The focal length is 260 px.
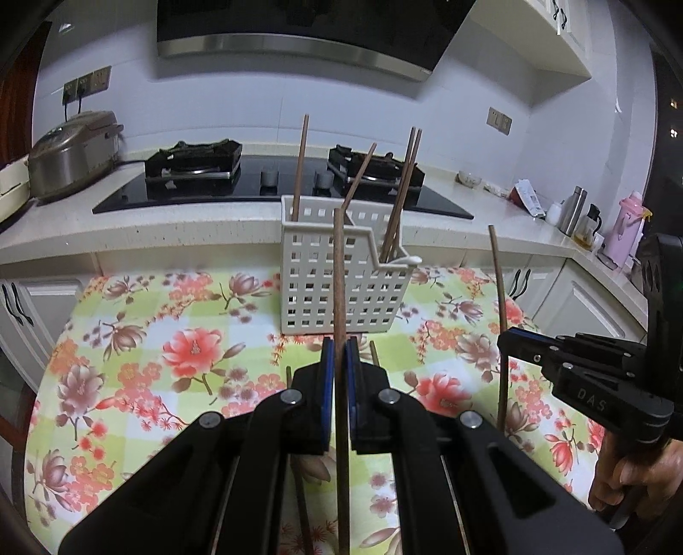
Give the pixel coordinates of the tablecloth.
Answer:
(140,362)

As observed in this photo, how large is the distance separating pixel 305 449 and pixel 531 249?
28.85 inches

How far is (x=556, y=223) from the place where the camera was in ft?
2.87

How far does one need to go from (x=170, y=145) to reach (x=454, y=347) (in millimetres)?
1003

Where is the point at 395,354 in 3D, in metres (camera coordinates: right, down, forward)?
(0.068, 0.091, 0.314)

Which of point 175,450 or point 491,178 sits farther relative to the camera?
point 491,178

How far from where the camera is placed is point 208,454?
0.168ft

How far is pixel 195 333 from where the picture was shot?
28.4 cm

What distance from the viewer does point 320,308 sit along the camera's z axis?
11.52 inches

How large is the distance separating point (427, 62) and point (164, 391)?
105.5 cm

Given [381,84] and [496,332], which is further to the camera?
[381,84]

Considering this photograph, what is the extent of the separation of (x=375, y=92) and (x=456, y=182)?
0.54m

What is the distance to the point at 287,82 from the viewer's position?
0.68 m

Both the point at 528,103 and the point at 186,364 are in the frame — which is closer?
the point at 186,364

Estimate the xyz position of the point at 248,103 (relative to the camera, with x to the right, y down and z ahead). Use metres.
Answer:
(-0.307, -0.590, 0.691)

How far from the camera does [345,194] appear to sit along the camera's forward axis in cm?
48.8

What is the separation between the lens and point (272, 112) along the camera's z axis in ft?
2.41

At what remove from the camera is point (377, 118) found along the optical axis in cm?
83.6
